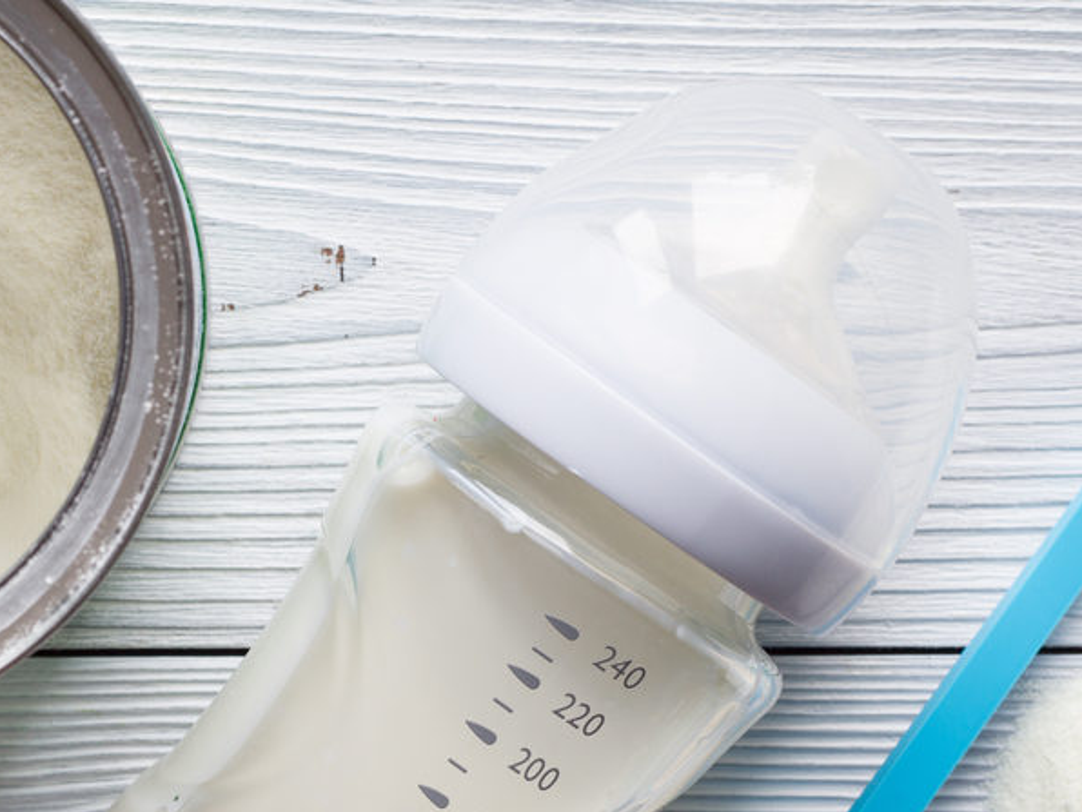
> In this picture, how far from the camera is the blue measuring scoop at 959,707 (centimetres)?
~28.9 centimetres.
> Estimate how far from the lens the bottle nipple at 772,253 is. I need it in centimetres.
~24.6 centimetres.
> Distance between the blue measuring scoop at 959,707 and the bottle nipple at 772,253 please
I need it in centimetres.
~8.3 centimetres.
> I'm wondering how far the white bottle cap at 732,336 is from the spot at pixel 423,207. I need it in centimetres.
~7.7 centimetres.
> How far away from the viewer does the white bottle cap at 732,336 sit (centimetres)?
~23.0 centimetres.
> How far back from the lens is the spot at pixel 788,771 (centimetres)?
~29.6 centimetres.
